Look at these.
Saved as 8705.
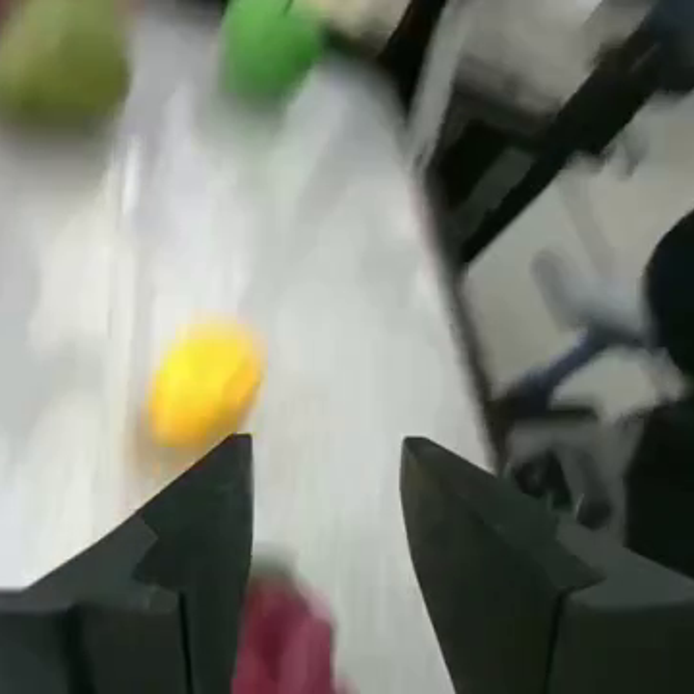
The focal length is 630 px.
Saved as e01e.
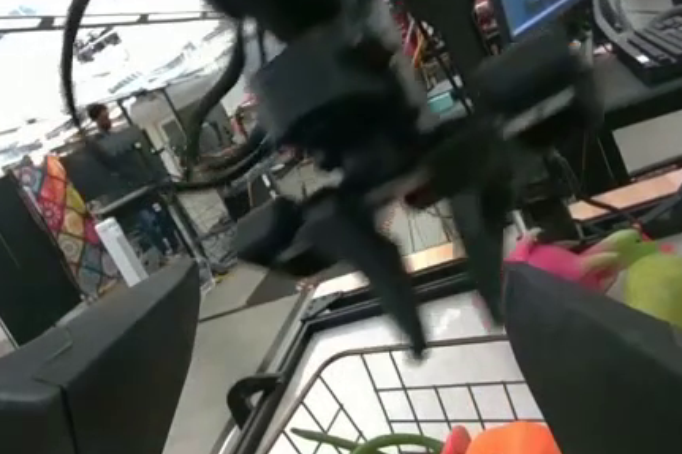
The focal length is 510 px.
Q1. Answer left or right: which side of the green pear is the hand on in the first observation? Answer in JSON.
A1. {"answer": "right"}

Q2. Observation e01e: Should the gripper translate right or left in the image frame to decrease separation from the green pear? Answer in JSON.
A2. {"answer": "right"}

